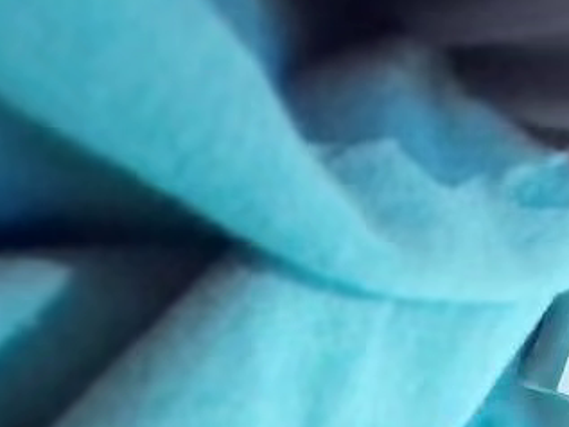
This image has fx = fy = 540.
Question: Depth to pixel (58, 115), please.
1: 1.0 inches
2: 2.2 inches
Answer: 2

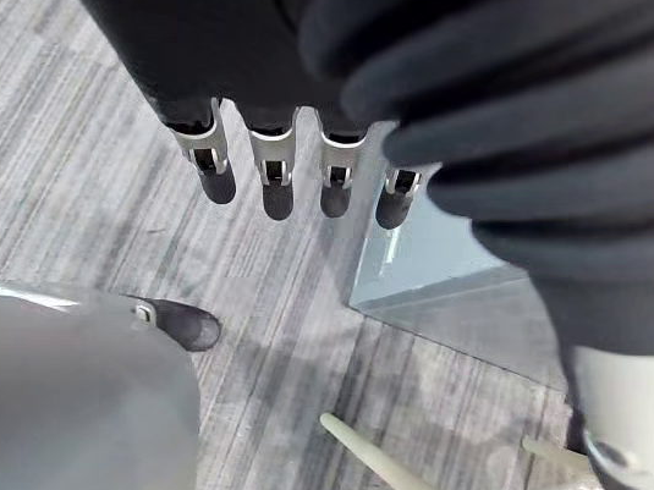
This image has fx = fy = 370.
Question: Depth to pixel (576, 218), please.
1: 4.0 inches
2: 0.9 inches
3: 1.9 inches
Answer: 3

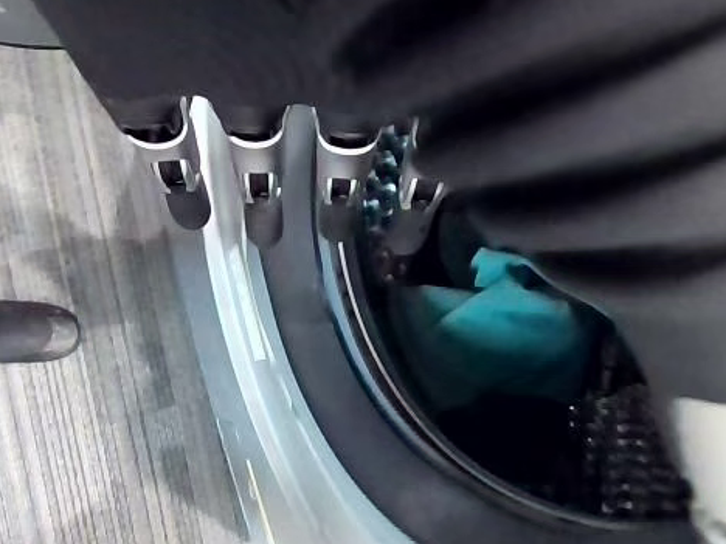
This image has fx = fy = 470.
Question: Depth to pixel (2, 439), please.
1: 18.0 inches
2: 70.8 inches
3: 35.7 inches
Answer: 1

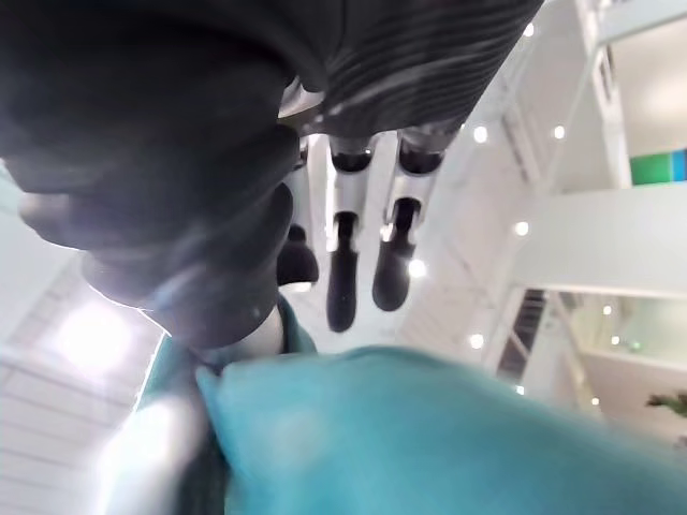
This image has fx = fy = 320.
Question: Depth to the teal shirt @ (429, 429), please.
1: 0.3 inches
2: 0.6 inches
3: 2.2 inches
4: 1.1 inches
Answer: 3

